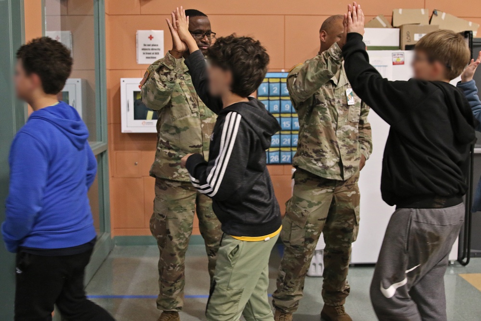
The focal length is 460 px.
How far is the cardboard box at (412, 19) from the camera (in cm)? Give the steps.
Edges: (392, 18), (429, 15)
Real size ~ 29.8 cm
Size in the image = sqrt((429 - 392)**2 + (18 - 15)**2) = 37 px
Depth = focal length * real size / size in the image = 460 * 29.8 / 37 = 370.5 cm
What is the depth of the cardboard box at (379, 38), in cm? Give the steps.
Edges: (363, 38), (399, 38)
Real size ~ 28.1 cm
Size in the image = 399 - 363 = 36 px
Depth = focal length * real size / size in the image = 460 * 28.1 / 36 = 359.1 cm
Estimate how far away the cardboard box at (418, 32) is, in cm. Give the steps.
Edges: (399, 30), (438, 29)
Real size ~ 30.3 cm
Size in the image = sqrt((438 - 399)**2 + (30 - 29)**2) = 39 px
Depth = focal length * real size / size in the image = 460 * 30.3 / 39 = 357.4 cm
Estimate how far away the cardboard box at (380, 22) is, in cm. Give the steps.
Edges: (364, 25), (391, 25)
Real size ~ 21.3 cm
Size in the image = 391 - 364 = 27 px
Depth = focal length * real size / size in the image = 460 * 21.3 / 27 = 362.9 cm
